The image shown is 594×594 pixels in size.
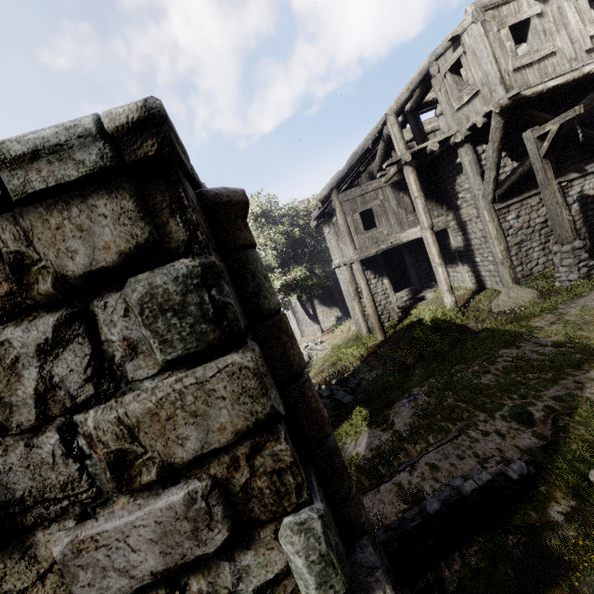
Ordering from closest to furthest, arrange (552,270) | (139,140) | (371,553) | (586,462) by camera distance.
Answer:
1. (139,140)
2. (371,553)
3. (586,462)
4. (552,270)

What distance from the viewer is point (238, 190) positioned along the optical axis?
267 centimetres

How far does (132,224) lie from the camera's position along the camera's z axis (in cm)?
181

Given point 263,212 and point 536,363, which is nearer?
point 536,363

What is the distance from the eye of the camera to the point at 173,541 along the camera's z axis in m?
1.89

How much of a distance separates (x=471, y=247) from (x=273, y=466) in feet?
44.4

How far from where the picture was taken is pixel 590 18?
8734 mm

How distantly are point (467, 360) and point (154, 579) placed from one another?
25.1ft

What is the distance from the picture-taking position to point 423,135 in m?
13.4

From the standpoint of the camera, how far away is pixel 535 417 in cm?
496

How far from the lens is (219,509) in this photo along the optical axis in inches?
75.8

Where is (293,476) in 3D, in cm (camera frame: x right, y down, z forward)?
(-2, 123, 204)

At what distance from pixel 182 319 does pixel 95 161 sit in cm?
104

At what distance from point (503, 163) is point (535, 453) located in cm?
1069

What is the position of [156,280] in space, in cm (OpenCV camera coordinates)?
(-86, -10, 182)

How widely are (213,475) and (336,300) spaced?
30.8 m

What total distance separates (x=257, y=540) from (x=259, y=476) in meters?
0.44

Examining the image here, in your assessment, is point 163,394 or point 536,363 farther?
point 536,363

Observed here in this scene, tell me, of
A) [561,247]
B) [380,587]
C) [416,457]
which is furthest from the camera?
[561,247]

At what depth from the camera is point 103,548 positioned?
1.84 meters

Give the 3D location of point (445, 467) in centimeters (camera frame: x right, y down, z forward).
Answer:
(250, 288, 502)

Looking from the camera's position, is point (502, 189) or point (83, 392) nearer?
point (83, 392)

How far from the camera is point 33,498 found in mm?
1849
